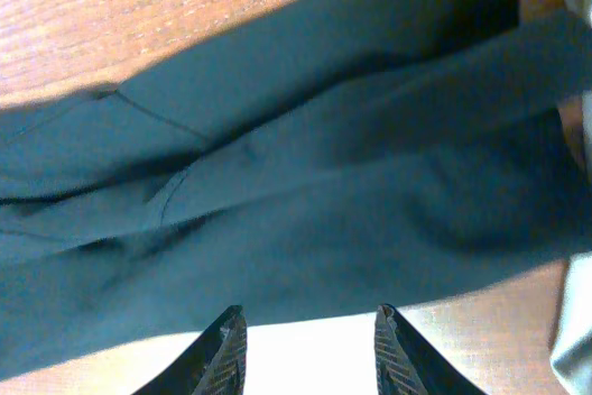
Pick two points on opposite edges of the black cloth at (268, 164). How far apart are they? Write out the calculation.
True size ≈ 15.0 cm
Opposite edges: (242, 26), (298, 318)
Size in pixels = √((298 - 242)² + (318 - 26)²) = 297 px
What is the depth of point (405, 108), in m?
0.151
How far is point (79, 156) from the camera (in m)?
0.212
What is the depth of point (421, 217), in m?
0.164
